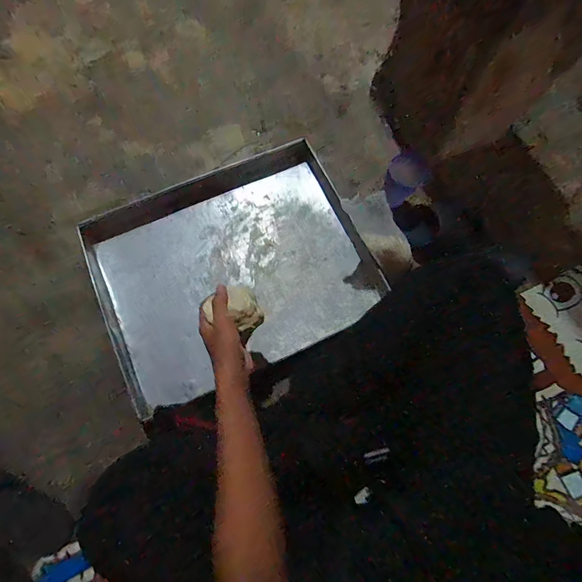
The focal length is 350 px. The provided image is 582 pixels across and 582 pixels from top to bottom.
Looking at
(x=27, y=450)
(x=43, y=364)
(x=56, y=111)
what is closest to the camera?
(x=27, y=450)

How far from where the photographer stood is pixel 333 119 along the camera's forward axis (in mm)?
856

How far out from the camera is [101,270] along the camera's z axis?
71.9 cm

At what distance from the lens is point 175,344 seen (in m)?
0.687

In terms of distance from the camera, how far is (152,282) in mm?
716

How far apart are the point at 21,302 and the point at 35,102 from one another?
465 mm

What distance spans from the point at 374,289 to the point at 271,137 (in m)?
0.409

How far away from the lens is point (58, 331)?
76.9 cm

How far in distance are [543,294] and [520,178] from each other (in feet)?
0.818

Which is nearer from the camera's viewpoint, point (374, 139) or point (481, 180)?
point (481, 180)

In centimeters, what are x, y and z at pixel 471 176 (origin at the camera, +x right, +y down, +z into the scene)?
(39.0, -24.7, 75.4)

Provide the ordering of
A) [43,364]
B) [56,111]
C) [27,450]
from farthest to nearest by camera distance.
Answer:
[56,111] → [43,364] → [27,450]

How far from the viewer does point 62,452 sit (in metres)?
0.676

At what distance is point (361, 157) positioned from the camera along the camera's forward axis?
0.871 meters

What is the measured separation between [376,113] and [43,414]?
0.965 metres

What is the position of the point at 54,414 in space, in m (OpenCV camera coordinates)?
(-0.479, 0.250, 0.710)

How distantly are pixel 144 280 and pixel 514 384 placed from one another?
0.743 meters

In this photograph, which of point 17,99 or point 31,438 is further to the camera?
point 17,99

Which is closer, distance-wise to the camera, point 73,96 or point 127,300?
point 127,300

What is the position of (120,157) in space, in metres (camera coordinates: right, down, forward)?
(-0.388, -0.304, 0.797)

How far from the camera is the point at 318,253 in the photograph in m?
0.743

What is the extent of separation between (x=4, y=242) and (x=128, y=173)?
0.955 feet

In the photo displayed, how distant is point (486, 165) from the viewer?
715 millimetres
